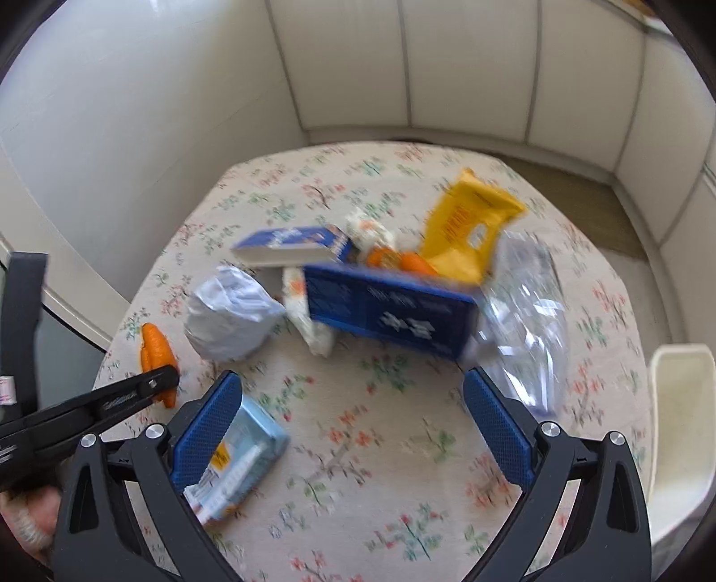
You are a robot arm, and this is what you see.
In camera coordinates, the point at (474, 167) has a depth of 12.7 inches.
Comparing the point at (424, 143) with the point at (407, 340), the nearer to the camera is the point at (407, 340).
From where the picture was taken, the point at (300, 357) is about 8.6 inches away.
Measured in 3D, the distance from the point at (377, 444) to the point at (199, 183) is 24.4 inches.
